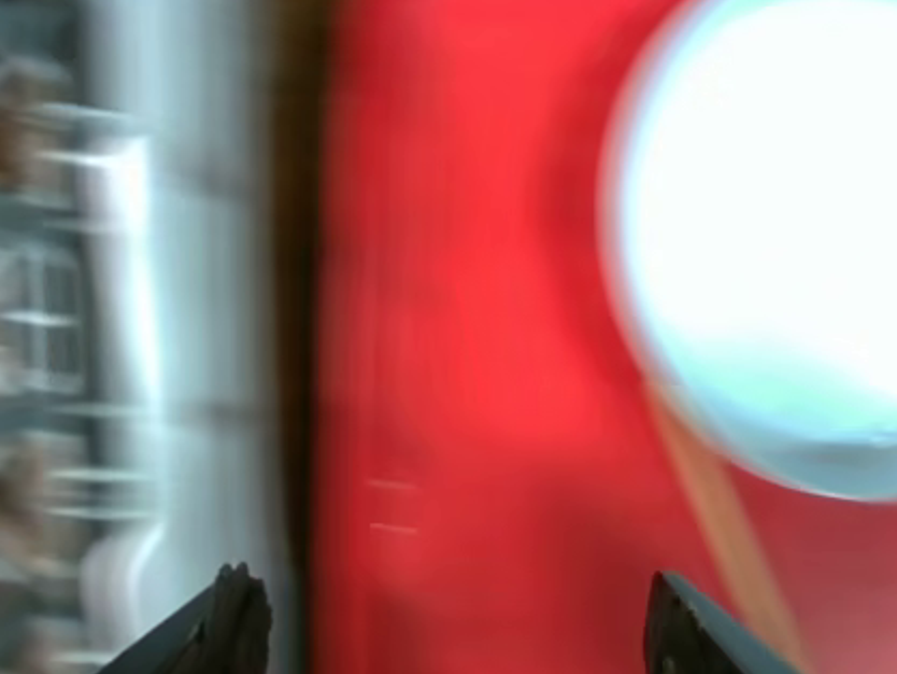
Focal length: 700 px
(1) tool tip to the red tray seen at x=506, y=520, distance please
Report lengths in cm.
Solution: 13.6 centimeters.
